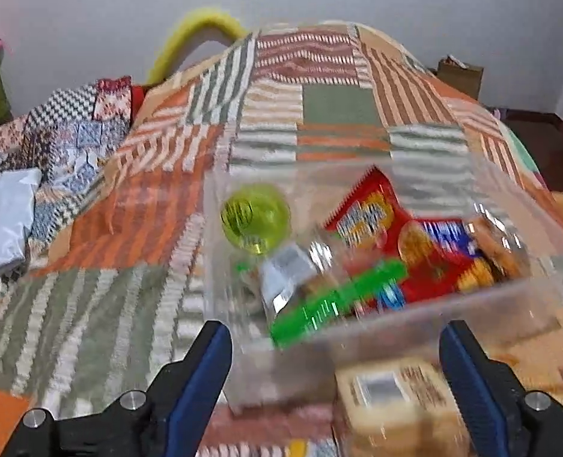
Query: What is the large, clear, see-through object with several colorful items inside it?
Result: A clear plastic bin
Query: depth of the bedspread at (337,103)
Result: 0.510 m
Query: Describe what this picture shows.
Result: A gripper with dark fingers is in front of a clear plastic bin of colorful packaged items, which sits on a striped patchwork cloth.
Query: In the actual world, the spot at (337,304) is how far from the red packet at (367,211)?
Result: 0.109 m
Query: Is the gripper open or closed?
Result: Open
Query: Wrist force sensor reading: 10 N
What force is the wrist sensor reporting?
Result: 10 N
